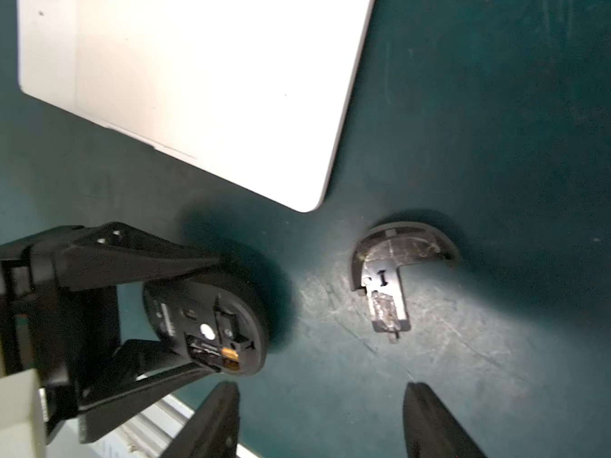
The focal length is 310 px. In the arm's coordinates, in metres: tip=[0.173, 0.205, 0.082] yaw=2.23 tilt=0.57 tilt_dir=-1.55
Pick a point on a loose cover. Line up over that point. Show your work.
Loose cover: at (388, 264)
Going straight down, the gripper lands at: (378, 314)
Gap right in the picture ≈ 0.004 m
Gap up in the picture ≈ 0.026 m
Picture right, in the arm's axes = (cos(yaw), sin(yaw)) = (cos(2.23), sin(2.23)) = (-0.612, 0.790)
Picture up, in the arm's axes = (-sin(yaw), cos(yaw)) = (-0.790, -0.612)
Move = gap right × picture right + gap up × picture up = 0.004 × (-0.612, 0.790) + 0.026 × (-0.790, -0.612) = (-0.023, -0.013) m
Goal = tip + move = (0.173, 0.205) + (-0.023, -0.013) = (0.150, 0.192) m
Distance to move = √((-0.023)² + (-0.013)²) = 0.026 m
Lined up to begin with (within 0.02 m)? 0.026 ≥ 0.02, so no
